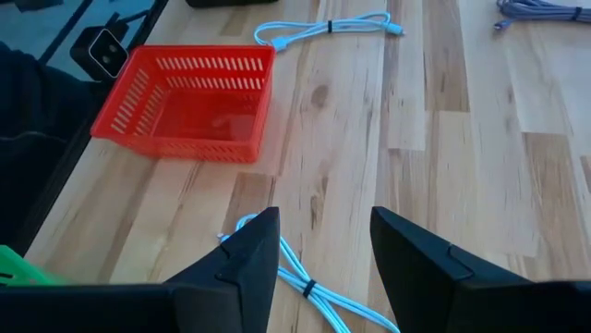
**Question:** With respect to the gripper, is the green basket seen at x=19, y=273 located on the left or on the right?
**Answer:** From what I can see, left.

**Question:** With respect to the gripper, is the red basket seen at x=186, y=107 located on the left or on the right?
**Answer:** From what I can see, left.

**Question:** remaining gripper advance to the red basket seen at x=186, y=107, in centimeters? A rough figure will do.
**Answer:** Roughly 24 cm.

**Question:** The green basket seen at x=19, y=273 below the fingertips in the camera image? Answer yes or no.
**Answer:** Yes.

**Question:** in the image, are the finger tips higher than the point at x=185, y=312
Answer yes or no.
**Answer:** Yes.

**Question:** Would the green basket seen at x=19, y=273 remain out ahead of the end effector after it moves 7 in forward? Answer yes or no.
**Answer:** No.

